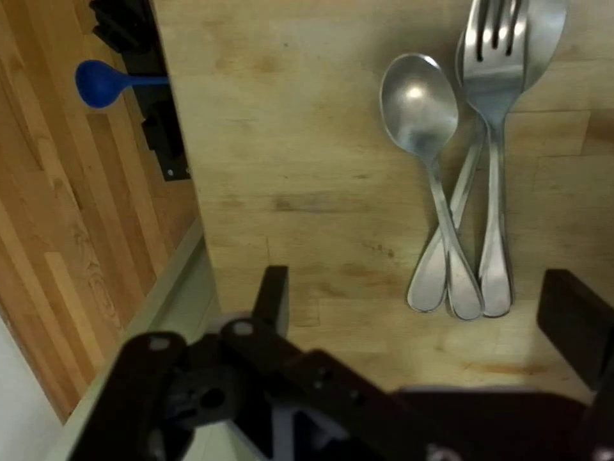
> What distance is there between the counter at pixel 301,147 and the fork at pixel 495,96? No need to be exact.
97 mm.
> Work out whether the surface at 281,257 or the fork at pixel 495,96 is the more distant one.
The surface at 281,257.
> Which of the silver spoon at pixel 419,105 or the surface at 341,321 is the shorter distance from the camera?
The silver spoon at pixel 419,105.
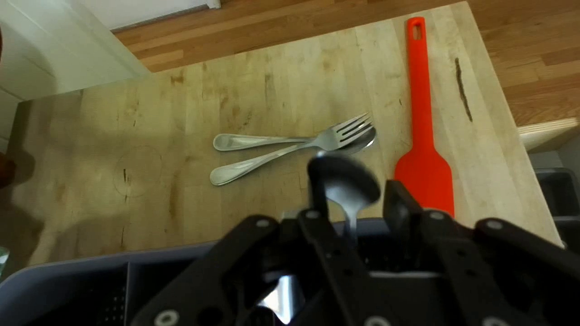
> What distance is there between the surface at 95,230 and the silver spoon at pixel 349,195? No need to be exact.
366 mm.
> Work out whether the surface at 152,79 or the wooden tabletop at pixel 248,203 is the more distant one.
The surface at 152,79.
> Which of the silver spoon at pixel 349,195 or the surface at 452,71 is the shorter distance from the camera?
The silver spoon at pixel 349,195.
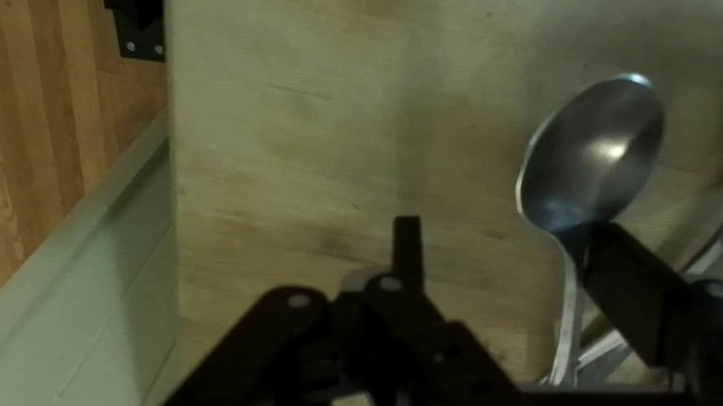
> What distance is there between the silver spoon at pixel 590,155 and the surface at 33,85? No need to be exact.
1288 mm.
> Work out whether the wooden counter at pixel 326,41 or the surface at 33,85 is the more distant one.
The surface at 33,85.
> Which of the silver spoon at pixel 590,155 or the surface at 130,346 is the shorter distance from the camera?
The silver spoon at pixel 590,155.
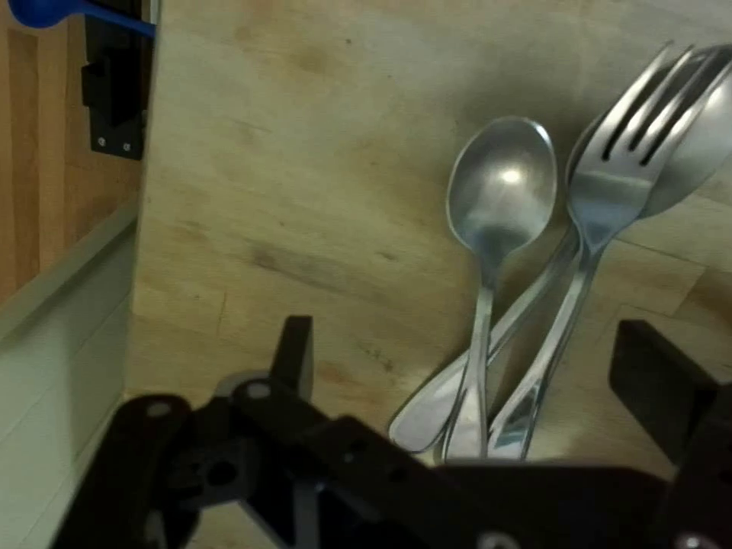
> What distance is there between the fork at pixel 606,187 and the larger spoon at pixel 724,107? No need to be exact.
38 mm.
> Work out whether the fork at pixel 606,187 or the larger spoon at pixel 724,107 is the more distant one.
The fork.
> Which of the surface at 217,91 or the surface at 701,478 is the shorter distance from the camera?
The surface at 701,478.
